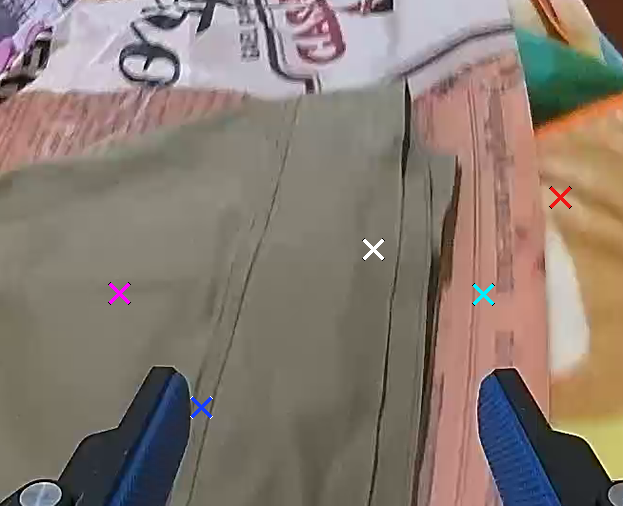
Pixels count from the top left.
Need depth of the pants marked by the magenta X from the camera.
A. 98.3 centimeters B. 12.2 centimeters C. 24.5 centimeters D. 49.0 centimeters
C
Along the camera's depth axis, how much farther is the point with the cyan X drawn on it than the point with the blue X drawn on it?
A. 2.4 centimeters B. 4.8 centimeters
B
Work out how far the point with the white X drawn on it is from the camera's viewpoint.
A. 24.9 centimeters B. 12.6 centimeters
A
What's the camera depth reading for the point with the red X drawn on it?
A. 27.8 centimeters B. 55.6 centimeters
A
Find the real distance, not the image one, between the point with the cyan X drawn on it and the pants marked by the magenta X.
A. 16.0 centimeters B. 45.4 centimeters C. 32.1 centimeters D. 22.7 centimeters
A
